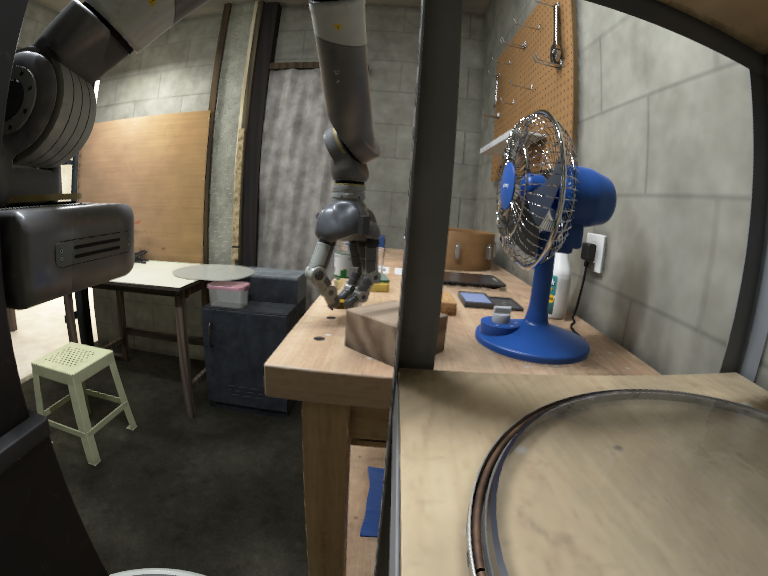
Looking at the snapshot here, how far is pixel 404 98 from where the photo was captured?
2.13 meters

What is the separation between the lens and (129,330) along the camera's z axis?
224.8cm

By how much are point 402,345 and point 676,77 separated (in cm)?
64.3

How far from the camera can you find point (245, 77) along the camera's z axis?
2001 mm

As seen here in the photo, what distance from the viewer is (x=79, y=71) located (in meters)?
0.28

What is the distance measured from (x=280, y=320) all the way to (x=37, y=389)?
4.001 feet

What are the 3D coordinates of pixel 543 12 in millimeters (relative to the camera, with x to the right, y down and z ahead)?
(524, -905, 1014)

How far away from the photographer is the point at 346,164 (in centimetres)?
63.8

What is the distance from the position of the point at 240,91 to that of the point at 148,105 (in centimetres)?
75.2

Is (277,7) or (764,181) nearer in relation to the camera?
(764,181)

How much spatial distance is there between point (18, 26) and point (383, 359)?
0.56m

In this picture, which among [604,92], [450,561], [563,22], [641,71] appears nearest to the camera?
[450,561]

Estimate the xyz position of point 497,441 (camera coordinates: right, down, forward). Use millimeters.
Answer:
(73, 99, 237)

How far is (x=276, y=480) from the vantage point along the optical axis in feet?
4.75

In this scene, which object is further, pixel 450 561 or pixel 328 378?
pixel 328 378

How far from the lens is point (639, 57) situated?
1.907 ft

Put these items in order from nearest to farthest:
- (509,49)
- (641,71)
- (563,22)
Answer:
1. (641,71)
2. (563,22)
3. (509,49)

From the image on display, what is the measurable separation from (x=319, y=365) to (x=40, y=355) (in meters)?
2.90

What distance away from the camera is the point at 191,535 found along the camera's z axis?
41.97 inches

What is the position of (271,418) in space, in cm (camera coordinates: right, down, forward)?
(-57.9, 67.2, 191.6)

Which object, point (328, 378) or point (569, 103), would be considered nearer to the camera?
point (328, 378)

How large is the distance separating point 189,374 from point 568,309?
5.525ft

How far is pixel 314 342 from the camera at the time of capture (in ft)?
1.98
